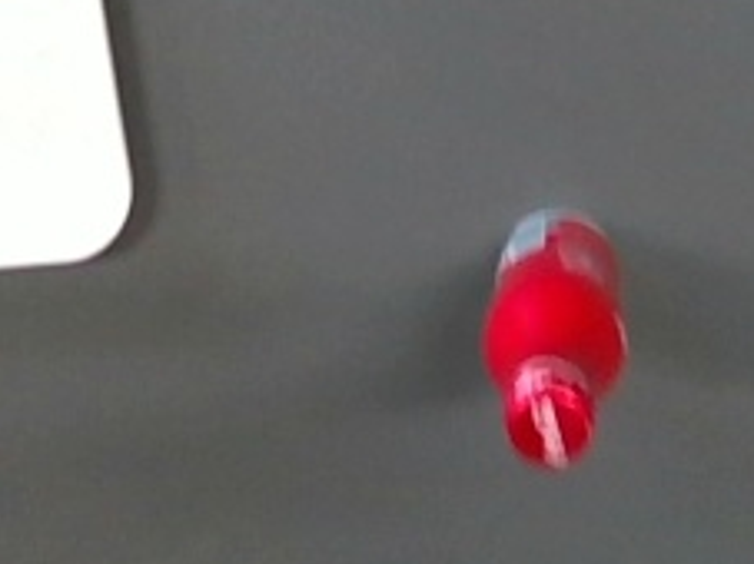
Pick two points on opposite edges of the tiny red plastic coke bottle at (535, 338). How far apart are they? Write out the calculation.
Real span ≈ 5.0 cm
Edge pixels: (483, 338), (626, 338)
Span in pixels = 626 − 483 = 143 px
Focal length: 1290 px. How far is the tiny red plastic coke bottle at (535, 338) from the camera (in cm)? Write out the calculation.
Depth = focal length × real span ÷ span in pixels = 1290 × 5.0 ÷ 143 = 45.1 cm
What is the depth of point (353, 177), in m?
0.561
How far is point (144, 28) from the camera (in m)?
0.554
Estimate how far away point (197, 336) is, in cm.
58.2
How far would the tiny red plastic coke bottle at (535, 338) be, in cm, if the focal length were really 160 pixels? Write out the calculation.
Depth = focal length × real span ÷ span in pixels = 160 × 5.0 ÷ 143 = 5.6 cm
